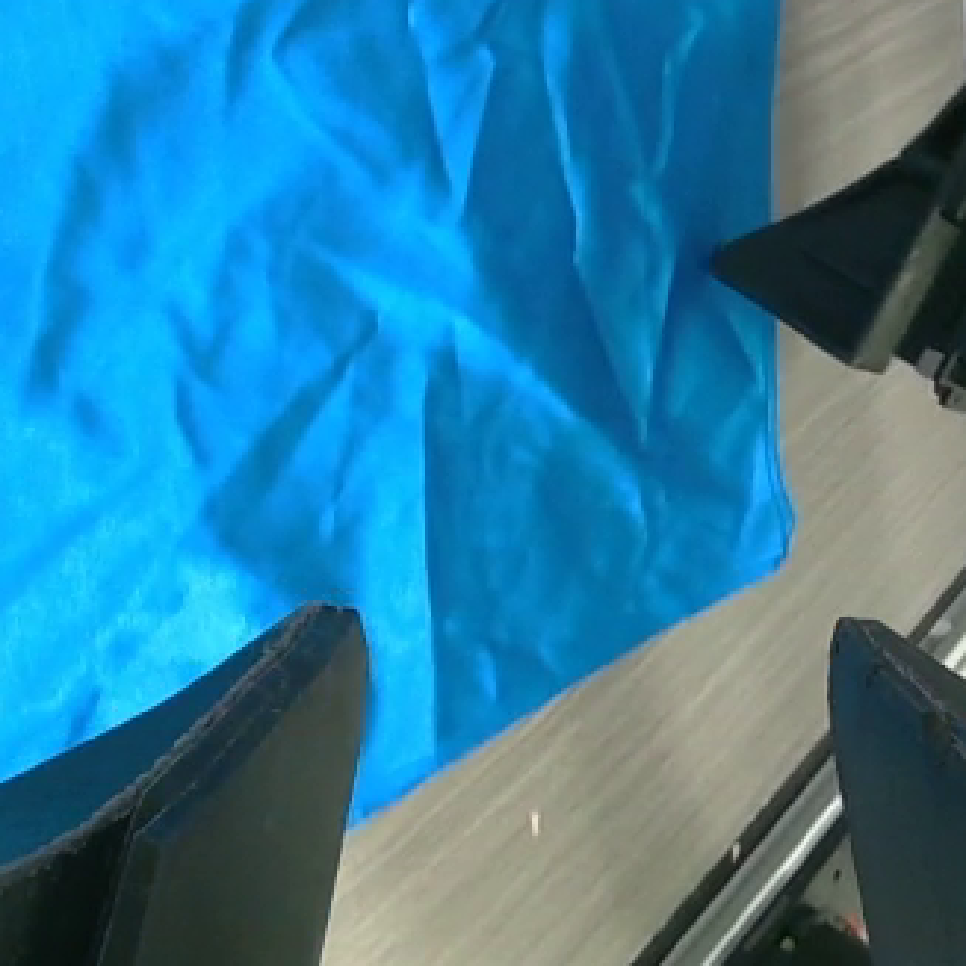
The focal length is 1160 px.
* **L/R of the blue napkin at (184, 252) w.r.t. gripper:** left
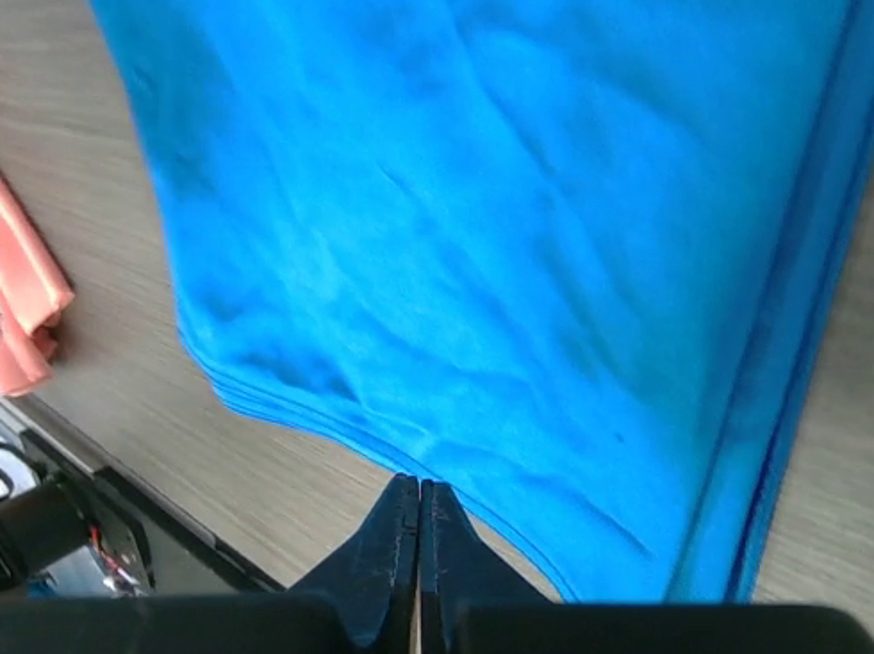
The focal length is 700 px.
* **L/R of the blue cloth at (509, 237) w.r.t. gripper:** right
